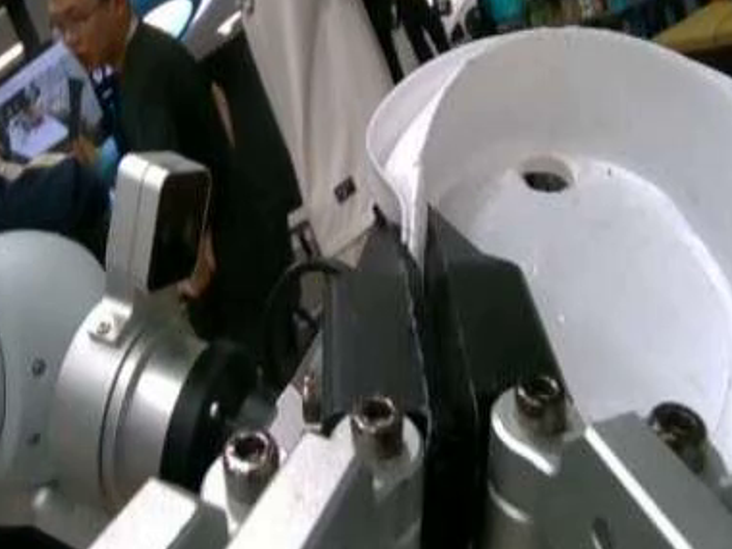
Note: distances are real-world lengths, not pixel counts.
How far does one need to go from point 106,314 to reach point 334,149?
0.965 meters

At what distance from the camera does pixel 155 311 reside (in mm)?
257

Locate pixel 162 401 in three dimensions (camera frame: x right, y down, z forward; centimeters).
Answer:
(-7.9, 3.7, 24.2)

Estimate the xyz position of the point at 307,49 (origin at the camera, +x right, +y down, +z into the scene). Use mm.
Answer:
(-111, -322, 1173)

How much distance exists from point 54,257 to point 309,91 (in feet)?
3.137

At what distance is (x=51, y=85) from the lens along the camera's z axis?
208.0cm

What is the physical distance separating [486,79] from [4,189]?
1.374 meters

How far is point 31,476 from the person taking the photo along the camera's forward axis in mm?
262

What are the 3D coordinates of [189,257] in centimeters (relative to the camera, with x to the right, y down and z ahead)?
(-7.5, -0.6, 26.5)

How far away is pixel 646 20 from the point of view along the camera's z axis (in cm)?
277.0

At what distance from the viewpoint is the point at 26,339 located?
0.251 meters

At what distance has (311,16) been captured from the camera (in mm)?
1157

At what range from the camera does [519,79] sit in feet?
0.559

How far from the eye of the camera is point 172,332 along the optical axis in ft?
0.858

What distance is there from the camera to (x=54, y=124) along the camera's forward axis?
210.1 cm

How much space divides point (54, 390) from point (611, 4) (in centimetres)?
308.9
